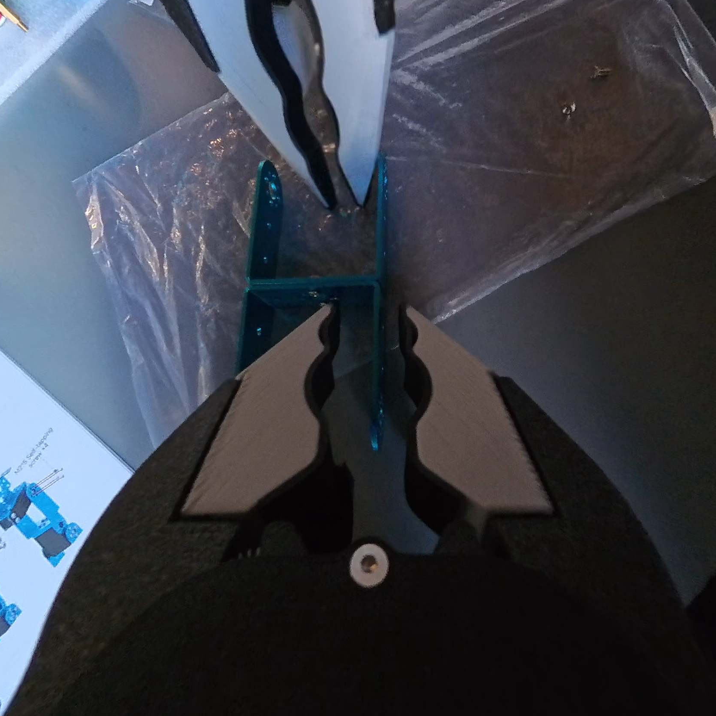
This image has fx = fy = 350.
How far into the scene is the surface at 611,187, counting from the camera (millimeters)? Tell me briefly.
About 146 millimeters.
How far into the scene is the surface at 206,35, counting from the camera (millimeters)? Tell me briefly.
About 118 millimeters.
How far into the scene is the surface at 589,229, counting from the camera (millimeters)? Tell me briefly.
About 145 millimeters.
How far into the scene is the surface at 606,88, counting from the camera (millimeters)? Tell me briefly.
About 153 millimeters.
How far into the scene is the surface at 370,320, counting from the camera (millimeters)? Tell me briefly.
About 157 millimeters.
